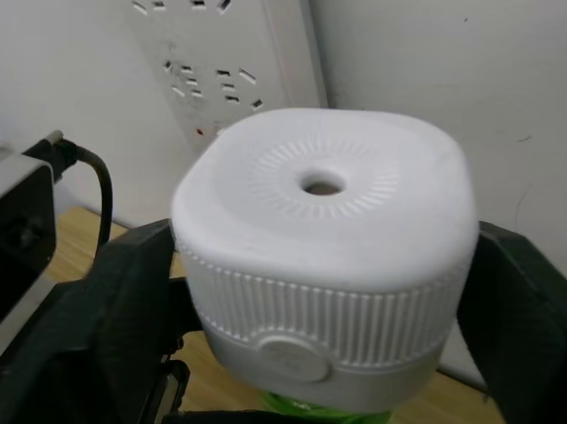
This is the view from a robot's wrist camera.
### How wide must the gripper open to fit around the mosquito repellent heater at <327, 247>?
5.4 centimetres

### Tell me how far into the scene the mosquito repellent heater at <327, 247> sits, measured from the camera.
6.4 centimetres

